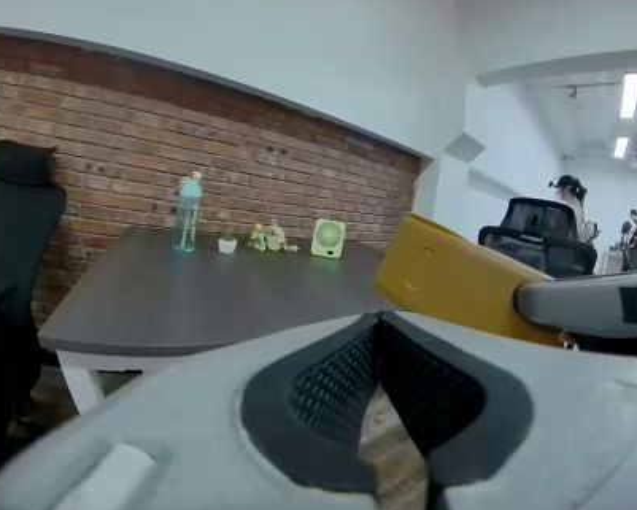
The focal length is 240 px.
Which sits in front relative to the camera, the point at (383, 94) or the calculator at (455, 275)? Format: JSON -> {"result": "calculator at (455, 275)"}
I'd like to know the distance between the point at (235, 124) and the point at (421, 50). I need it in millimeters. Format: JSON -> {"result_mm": 1345}
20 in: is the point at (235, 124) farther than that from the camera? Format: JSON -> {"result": true}
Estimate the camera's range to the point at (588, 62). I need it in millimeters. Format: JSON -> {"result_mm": 547}
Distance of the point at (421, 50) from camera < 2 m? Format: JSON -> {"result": true}
